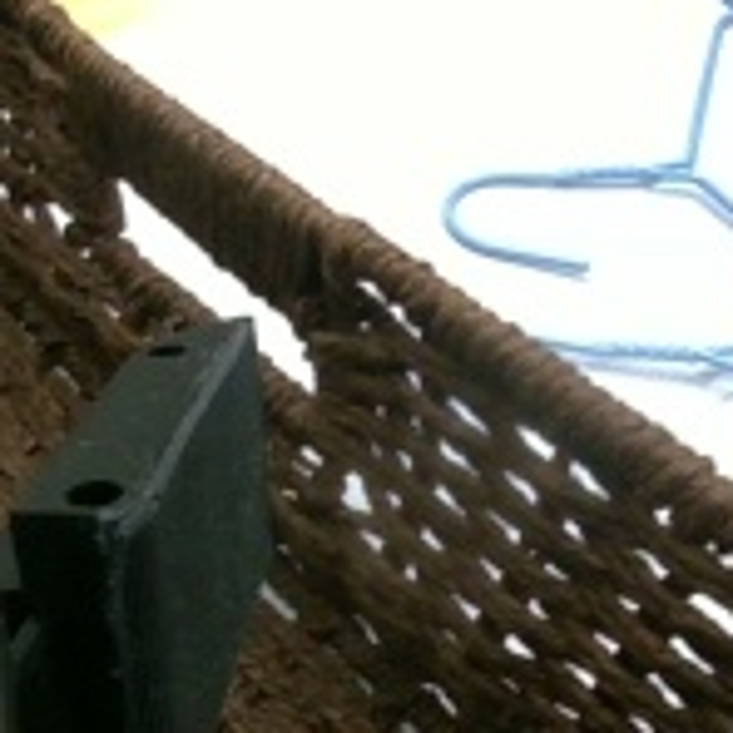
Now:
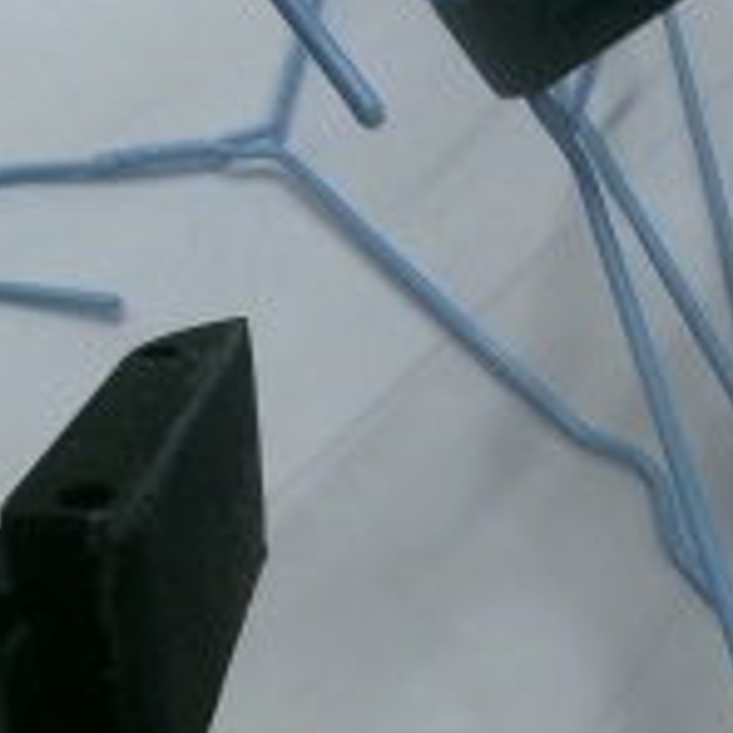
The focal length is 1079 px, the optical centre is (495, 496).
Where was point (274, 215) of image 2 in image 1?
[690, 221]
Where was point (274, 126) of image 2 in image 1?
[685, 161]
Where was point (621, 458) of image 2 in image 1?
out of view
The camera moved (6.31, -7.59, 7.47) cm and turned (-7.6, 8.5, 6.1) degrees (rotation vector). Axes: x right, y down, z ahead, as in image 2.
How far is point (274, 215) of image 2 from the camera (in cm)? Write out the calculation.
In image 1: (690, 221)
Lens distortion: small
With the camera's turn undone = (690, 221) rotated by (7.6, -8.5, -6.1) degrees = (494, 56)
Disparity in x = 494 - 274 = 220 px
Pixels from centre = 494 - 495 = -1 px
Depth = (focal length × move right - pixels from centre × move ahead) / disparity = (1079 × 6.31 - (-1) × 7.47) / 220 = (6808.49 - (-7.47)) / 220 = 6815.96 / 220 = 31.0 cm
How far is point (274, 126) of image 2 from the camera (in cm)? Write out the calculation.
In image 1: (685, 161)
Lens distortion: small
With the camera's turn undone = (685, 161) rotated by (7.6, -8.5, -6.1) degrees = (483, -9)
Disparity in x = 483 - 274 = 209 px
Pixels from centre = 483 - 495 = -12 px
Depth = (focal length × move right - pixels from centre × move ahead) / disparity = (1079 × 6.31 - (-12) × 7.47) / 209 = (6808.49 - (-89.64)) / 209 = 6898.13 / 209 = 33.0 cm
